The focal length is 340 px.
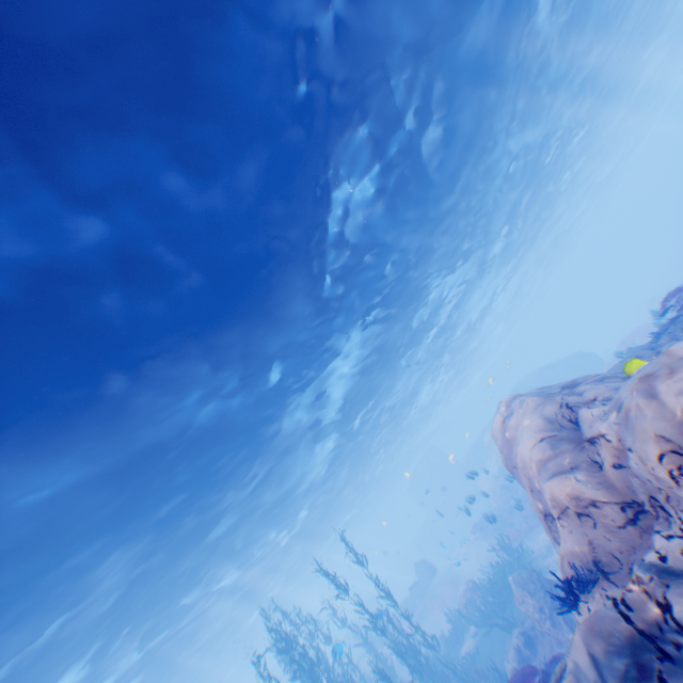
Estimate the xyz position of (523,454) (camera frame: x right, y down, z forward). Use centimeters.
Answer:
(368, 228, 691)

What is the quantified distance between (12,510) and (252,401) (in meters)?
7.01

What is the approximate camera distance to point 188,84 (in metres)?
6.27

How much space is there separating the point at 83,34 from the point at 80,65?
0.40 metres

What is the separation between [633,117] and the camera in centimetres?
3722

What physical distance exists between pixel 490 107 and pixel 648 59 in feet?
90.9

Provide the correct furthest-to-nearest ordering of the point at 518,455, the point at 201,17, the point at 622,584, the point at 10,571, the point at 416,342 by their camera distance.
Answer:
the point at 416,342
the point at 10,571
the point at 518,455
the point at 201,17
the point at 622,584

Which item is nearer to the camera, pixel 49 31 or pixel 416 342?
pixel 49 31

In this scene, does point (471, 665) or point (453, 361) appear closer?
point (471, 665)

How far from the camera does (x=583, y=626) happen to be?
3197 mm

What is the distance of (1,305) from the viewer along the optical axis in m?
6.03

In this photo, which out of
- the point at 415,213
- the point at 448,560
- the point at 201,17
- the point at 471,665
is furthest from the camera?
the point at 448,560

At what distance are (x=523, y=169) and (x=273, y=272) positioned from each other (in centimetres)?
1921

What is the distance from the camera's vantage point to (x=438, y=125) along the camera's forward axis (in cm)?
1243

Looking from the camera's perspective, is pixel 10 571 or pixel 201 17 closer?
pixel 201 17

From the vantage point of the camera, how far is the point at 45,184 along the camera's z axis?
18.3ft

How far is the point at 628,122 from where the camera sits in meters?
36.4

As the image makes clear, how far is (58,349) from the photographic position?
7.11 metres

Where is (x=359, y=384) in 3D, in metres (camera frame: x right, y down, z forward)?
(1.07, 2.62, 20.70)

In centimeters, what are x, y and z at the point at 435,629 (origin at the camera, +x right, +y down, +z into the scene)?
(688, 2094, 2486)

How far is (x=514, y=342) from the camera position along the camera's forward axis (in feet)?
247

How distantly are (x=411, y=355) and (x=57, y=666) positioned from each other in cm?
2333

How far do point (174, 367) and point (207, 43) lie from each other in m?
7.38
